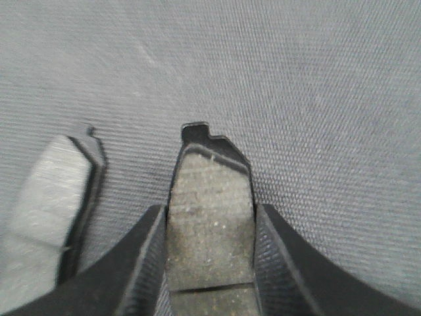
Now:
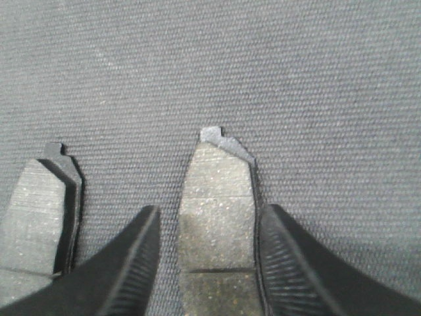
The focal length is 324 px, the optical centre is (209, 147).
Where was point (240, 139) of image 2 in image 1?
[261, 149]
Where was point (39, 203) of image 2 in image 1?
[61, 177]
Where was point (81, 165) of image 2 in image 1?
[105, 148]
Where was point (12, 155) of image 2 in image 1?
[38, 127]
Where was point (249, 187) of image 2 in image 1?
moved
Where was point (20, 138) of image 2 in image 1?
[48, 113]
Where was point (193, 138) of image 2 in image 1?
hidden
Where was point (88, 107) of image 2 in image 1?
[121, 95]
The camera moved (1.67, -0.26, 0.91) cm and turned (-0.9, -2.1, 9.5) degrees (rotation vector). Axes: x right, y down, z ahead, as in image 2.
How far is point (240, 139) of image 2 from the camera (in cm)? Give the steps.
Match in image 1: (261, 149)
Lens distortion: small
Without the rotation = (261, 149) rotated by (0.9, 2.1, -9.5) degrees = (272, 134)
Disparity in x = 272 - 240 = 32 px
Pixels from centre = 272 - 209 = 63 px
Depth = (focal length * move right - pixels from centre * move ahead) / disparity = (324 * 1.67 - 63 * 0.91) / 32 = (541.08 - 57.33) / 32 = 483.75 / 32 = 15.1 cm
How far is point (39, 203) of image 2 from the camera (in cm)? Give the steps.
Match in image 1: (61, 177)
Lens distortion: small
Without the rotation = (61, 177) rotated by (0.9, 2.1, -9.5) degrees = (82, 194)
Disparity in x = 82 - 39 = 43 px
Pixels from centre = 82 - 209 = -127 px
Depth = (focal length * move right - pixels from centre * move ahead) / disparity = (324 * 1.67 - (-127) * 0.91) / 43 = (541.08 - (-115.57)) / 43 = 656.65 / 43 = 15.3 cm
